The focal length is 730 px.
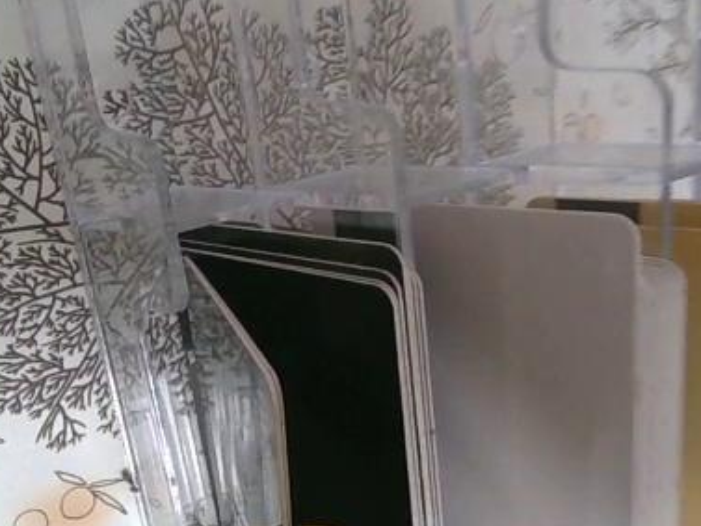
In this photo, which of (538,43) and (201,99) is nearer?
(201,99)

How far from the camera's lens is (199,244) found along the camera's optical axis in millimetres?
129

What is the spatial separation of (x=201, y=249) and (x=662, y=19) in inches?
6.21

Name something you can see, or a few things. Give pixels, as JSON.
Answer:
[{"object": "white card", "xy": [525, 385]}, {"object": "clear acrylic rack", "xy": [237, 88]}]

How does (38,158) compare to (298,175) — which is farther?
(298,175)

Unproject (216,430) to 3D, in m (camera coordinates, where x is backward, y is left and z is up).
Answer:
(-0.137, 0.026, -0.032)

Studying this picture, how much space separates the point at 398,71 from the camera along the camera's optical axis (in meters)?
0.162

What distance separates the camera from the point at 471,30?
17.3 centimetres

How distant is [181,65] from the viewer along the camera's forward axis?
0.132 m

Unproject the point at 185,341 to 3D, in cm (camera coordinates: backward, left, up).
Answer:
(-13.8, 3.2, -1.5)

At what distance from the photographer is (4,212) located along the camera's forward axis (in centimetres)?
11.7

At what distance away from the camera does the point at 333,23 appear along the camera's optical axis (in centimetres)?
15.0

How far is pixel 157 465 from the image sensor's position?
0.141 m

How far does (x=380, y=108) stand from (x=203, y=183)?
0.045 meters

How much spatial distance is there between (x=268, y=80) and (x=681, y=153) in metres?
0.143

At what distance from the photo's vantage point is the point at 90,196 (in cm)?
12.5

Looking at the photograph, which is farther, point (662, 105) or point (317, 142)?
point (662, 105)

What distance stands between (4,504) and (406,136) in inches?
4.40
